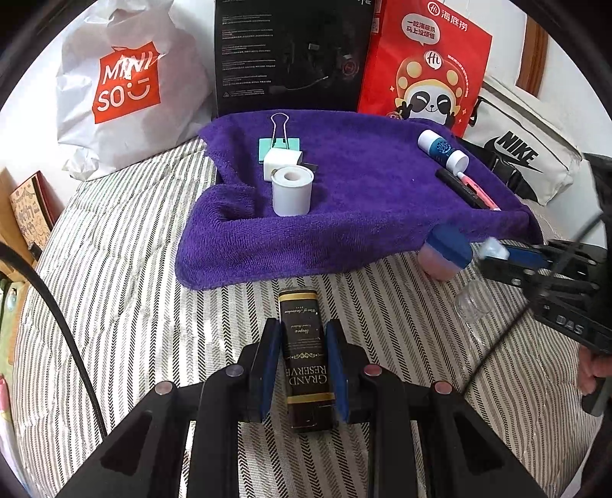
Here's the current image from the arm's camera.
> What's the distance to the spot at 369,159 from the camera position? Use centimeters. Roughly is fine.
24
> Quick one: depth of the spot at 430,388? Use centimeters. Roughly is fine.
7
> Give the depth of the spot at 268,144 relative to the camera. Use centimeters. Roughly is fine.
21
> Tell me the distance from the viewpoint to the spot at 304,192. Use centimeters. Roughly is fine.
16
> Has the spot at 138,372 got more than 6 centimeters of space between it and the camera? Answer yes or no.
Yes
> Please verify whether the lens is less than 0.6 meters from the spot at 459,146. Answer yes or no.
Yes
